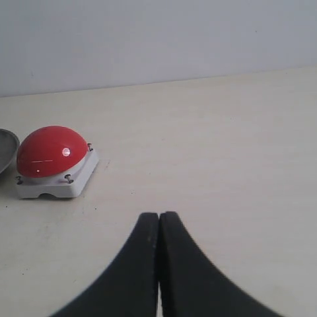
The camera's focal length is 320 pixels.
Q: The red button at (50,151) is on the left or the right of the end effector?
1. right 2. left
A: 2
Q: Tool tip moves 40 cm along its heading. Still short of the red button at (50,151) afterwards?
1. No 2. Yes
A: 1
